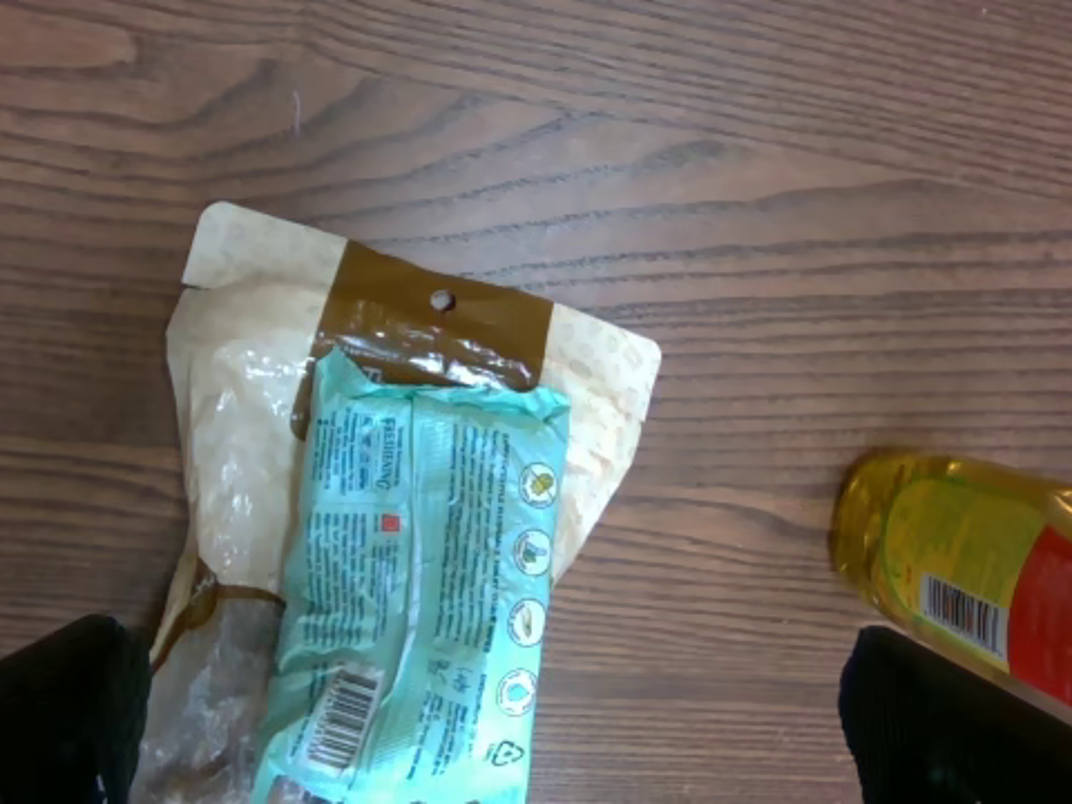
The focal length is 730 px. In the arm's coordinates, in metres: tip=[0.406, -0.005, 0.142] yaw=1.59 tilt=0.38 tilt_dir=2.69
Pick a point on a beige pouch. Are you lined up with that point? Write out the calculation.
Beige pouch: pixel (251, 447)
Where the gripper would land: (412, 479)
Error right in the image ≈ -0.044 m
Error up in the image ≈ 0.007 m
Image right, in the arm's axes = (cos(yaw), sin(yaw)) = (cos(1.59), sin(1.59)) = (-0.019, 1.000)
Image up, in the arm's axes = (-sin(yaw), cos(yaw)) = (-1.000, -0.019)
Move = error right · image right + error up · image up = -0.044 · (-0.019, 1.000) + 0.007 · (-1.000, -0.019) = (-0.006, -0.044) m
New position = tip + move = (0.406, -0.005) + (-0.006, -0.044) = (0.400, -0.049) m
Distance to move = √((-0.006)² + (-0.044)²) = 0.044 m
Lined up (within 0.02 m)? 0.044 ≥ 0.02, so no
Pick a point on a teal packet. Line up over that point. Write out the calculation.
Teal packet: pixel (416, 579)
Where the gripper would land: (412, 479)
Error right in the image ≈ 0.001 m
Error up in the image ≈ -0.027 m
Image right, in the arm's axes = (cos(yaw), sin(yaw)) = (cos(1.59), sin(1.59)) = (-0.019, 1.000)
Image up, in the arm's axes = (-sin(yaw), cos(yaw)) = (-1.000, -0.019)
Move = error right · image right + error up · image up = 0.001 · (-0.019, 1.000) + (-0.027) · (-1.000, -0.019) = (0.027, 0.002) m
New position = tip + move = (0.406, -0.005) + (0.027, 0.002) = (0.433, -0.003) m
Distance to move = √(0.027² + 0.002²) = 0.027 m
Lined up before moving (within 0.02 m)? 0.027 ≥ 0.02, so no
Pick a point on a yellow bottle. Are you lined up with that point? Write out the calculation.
Yellow bottle: pixel (1017, 595)
Where the gripper would land: (412, 479)
Error right in the image ≈ 0.175 m
Error up in the image ≈ -0.034 m
Image right, in the arm's axes = (cos(yaw), sin(yaw)) = (cos(1.59), sin(1.59)) = (-0.019, 1.000)
Image up, in the arm's axes = (-sin(yaw), cos(yaw)) = (-1.000, -0.019)
Move = error right · image right + error up · image up = 0.175 · (-0.019, 1.000) + (-0.034) · (-1.000, -0.019) = (0.031, 0.176) m
New position = tip + move = (0.406, -0.005) + (0.031, 0.176) = (0.437, 0.171) m
Distance to move = √(0.031² + 0.176²) = 0.179 m
Lined up (within 0.02 m)? 0.179 ≥ 0.02, so no
